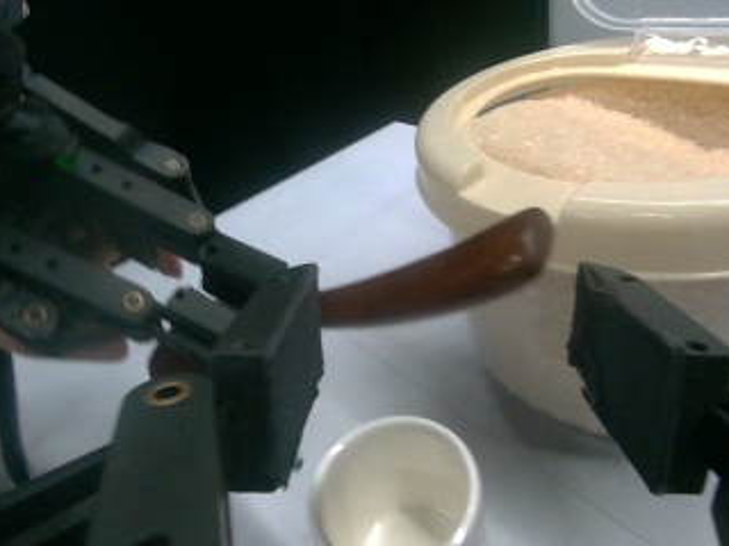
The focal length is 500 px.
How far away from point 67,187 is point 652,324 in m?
0.162

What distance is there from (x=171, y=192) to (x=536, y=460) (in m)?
0.210

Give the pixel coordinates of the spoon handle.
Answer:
(438,276)

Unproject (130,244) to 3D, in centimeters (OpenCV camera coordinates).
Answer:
(-8.0, -1.0, 17.8)

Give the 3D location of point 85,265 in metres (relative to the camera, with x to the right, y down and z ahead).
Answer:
(-0.075, -0.002, 0.139)

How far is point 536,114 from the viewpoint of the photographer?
0.238 metres

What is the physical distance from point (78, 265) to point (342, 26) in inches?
52.13

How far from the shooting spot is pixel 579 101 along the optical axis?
10.17 inches

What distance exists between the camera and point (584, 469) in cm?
23.6

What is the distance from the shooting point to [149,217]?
15.7 centimetres

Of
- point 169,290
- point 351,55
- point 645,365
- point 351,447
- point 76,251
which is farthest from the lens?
point 351,55

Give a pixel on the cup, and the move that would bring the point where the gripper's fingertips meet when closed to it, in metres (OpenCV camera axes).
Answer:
[397, 483], offset (-0.002, 0.088, 0.109)

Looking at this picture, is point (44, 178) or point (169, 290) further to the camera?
point (169, 290)

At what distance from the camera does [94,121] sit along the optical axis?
159 mm

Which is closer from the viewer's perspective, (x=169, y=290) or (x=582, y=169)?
(x=582, y=169)

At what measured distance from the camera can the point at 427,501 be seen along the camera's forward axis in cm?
22.5

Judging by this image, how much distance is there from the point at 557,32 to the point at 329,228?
1.690 m

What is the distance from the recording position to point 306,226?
0.486 m

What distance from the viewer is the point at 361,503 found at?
0.697 feet
